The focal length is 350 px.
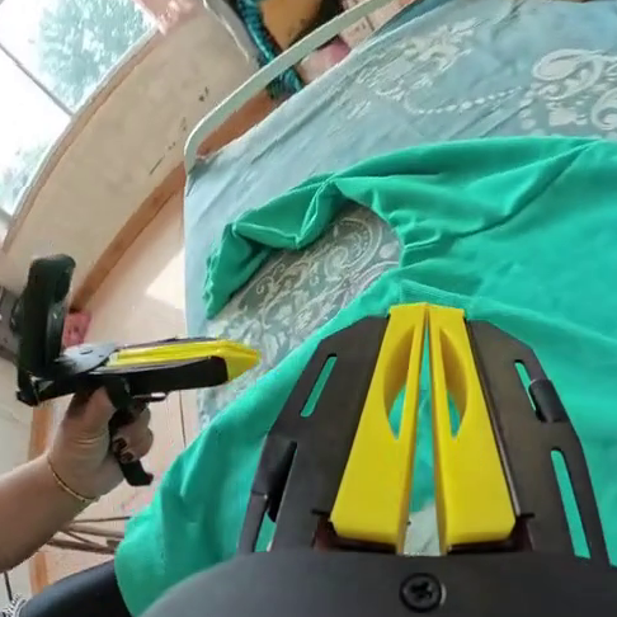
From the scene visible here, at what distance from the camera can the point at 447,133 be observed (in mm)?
517

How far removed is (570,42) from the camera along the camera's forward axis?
1.439 ft

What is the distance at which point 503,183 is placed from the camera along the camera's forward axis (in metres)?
0.38

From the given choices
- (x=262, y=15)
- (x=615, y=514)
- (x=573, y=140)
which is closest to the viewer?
(x=615, y=514)

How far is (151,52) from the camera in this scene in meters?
2.89

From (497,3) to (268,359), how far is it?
1.05m

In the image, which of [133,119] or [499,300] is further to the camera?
[133,119]

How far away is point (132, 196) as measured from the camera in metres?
3.92

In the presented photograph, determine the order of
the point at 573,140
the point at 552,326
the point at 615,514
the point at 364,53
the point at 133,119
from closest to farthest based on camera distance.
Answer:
the point at 615,514, the point at 552,326, the point at 573,140, the point at 364,53, the point at 133,119

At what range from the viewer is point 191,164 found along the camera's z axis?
1.08 m

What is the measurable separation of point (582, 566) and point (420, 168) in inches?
19.79

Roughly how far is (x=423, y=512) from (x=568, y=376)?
0.605 feet

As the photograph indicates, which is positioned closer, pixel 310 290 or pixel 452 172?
pixel 452 172

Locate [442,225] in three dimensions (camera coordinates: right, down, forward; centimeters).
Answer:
(16.1, -10.5, 40.8)

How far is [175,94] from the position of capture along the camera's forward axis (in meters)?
3.27

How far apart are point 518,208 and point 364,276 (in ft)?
0.72

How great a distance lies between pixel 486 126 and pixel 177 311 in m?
2.44

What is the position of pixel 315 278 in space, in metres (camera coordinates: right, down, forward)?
(0.010, -0.045, 0.537)

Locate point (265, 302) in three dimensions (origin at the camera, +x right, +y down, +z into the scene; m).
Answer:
(-0.069, -0.009, 0.584)

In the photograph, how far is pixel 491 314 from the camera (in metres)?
0.30

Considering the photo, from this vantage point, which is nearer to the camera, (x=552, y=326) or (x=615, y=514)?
(x=615, y=514)

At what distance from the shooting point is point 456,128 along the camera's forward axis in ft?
1.68

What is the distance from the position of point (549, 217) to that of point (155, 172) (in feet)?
14.06
